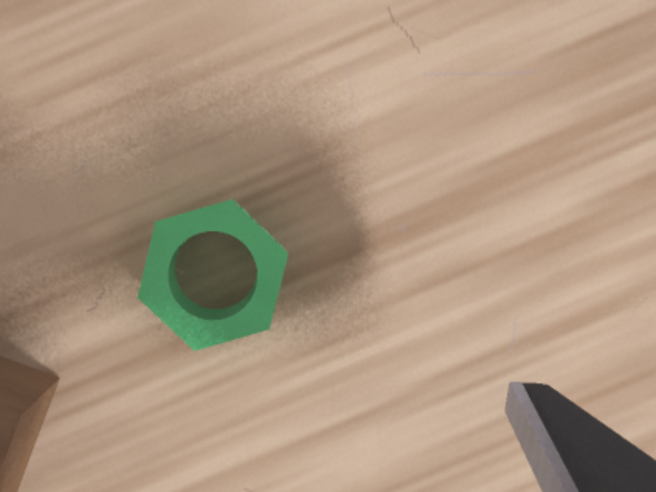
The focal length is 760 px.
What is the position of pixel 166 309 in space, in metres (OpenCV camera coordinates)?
(-0.030, 0.012, 0.142)

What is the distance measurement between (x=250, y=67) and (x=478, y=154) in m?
0.050

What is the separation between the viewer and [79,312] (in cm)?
15.4

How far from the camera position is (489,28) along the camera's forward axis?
15.8cm

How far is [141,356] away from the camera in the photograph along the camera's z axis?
0.156 m

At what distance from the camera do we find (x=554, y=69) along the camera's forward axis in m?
0.160

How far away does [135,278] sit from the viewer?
0.507ft

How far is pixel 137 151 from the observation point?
153mm

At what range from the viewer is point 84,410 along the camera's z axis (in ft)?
0.510

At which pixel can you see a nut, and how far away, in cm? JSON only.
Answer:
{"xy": [191, 314], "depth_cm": 14.3}

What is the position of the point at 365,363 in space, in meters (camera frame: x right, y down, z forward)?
(0.008, 0.025, 0.161)

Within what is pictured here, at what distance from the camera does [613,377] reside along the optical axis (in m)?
0.166

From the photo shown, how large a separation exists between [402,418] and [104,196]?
0.254 ft
